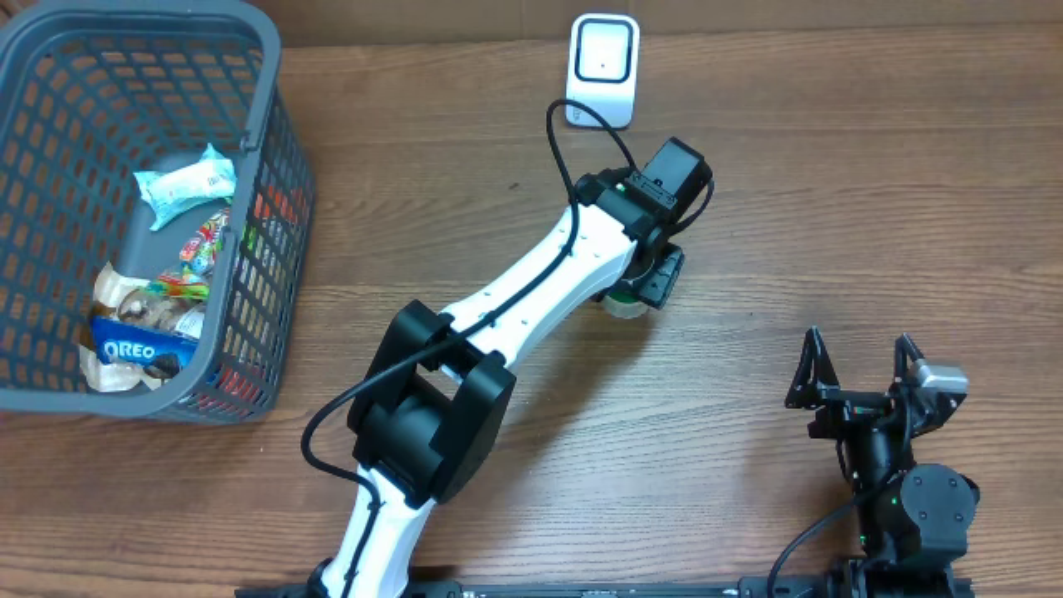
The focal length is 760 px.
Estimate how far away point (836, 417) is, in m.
0.681
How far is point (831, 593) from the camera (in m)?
0.689
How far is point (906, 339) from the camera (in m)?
0.748
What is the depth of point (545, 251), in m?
0.568
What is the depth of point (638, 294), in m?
0.792
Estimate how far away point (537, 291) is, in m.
0.540
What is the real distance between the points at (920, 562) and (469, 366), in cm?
40.3
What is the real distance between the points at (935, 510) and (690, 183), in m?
0.336
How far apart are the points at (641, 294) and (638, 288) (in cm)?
0.8
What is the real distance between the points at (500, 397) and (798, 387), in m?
0.380
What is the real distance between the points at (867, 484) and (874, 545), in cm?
5.3
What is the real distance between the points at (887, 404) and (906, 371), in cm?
8.7
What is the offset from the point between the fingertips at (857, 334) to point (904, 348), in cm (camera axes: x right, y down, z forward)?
4.5, 1.3, -0.2
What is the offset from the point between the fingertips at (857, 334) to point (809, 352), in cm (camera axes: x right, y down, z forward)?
-5.2, 1.7, -1.0
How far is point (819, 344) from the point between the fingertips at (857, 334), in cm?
5.7
